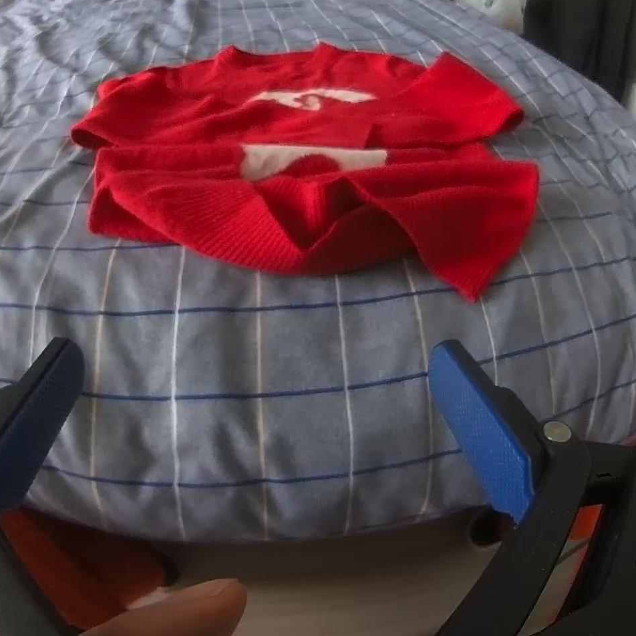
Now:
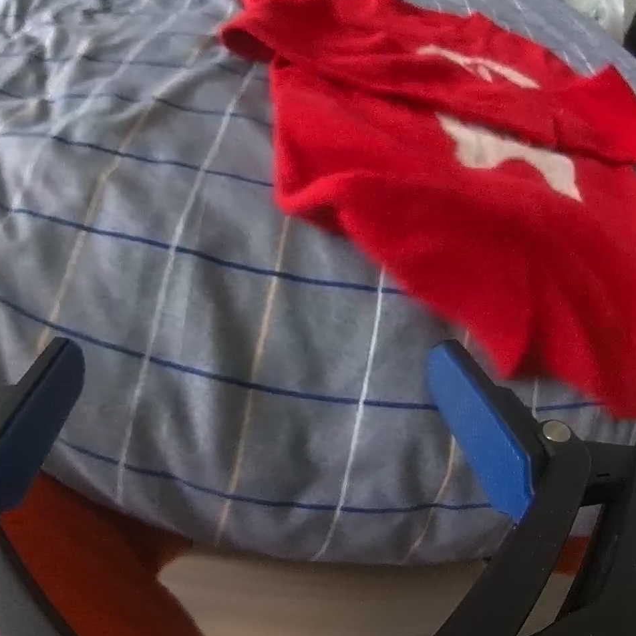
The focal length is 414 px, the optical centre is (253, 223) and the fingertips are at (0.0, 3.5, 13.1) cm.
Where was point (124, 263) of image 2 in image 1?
[6, 324]
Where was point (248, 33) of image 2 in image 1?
[88, 131]
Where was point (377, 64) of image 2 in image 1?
[193, 129]
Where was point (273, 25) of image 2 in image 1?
[109, 118]
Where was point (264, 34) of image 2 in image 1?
[100, 129]
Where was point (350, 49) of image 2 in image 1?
[178, 120]
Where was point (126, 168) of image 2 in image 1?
[5, 258]
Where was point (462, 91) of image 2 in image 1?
[277, 129]
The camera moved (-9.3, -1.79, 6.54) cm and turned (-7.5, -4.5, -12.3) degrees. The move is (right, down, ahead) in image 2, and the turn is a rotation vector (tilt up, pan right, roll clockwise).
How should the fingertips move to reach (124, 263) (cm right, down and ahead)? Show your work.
Same point in image 1: (6, 324)
Lens distortion: too large to triangulate
Estimated depth ≈ 18.8 cm
Right of the camera ≈ -6.1 cm
Down from the camera ≈ 1.9 cm
From the fingertips = (right, down, depth) − fingertips = (-6.1, 1.9, 18.8) − (0.0, 3.5, 13.1) = (-6.1, -1.6, 5.7) cm
Is that point where the fingertips would close? no
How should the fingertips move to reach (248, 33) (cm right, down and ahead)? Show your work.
Same point in image 1: (88, 131)
Lens distortion: too large to triangulate
Estimated depth ≈ 28.8 cm
Right of the camera ≈ -0.4 cm
Down from the camera ≈ -14.3 cm
From the fingertips = (right, down, depth) − fingertips = (-0.4, -14.3, 28.8) − (0.0, 3.5, 13.1) = (-0.4, -17.8, 15.7) cm
Is that point where the fingertips would close? no
